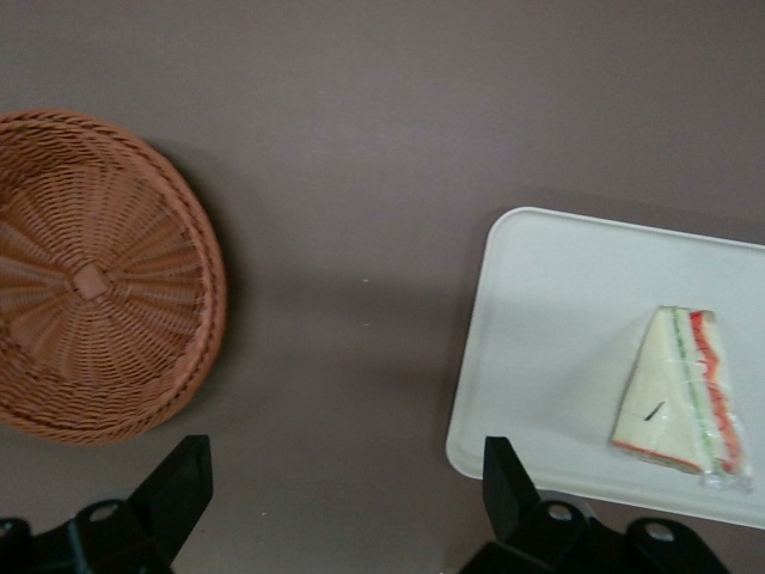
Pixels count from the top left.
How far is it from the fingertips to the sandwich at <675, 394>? The sandwich at <675, 394> lies roughly 0.325 m from the fingertips.
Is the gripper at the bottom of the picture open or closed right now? The gripper is open, with a wide gap between its two black fingers.
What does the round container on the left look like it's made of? Woven wicker or rattan-like strands
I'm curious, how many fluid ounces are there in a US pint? A US pint contains 16 US fluid ounces.
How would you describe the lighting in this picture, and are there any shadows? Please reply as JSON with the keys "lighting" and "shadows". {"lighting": "dim", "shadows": true}
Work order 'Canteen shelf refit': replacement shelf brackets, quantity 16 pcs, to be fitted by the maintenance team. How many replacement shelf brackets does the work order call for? 16 pcs
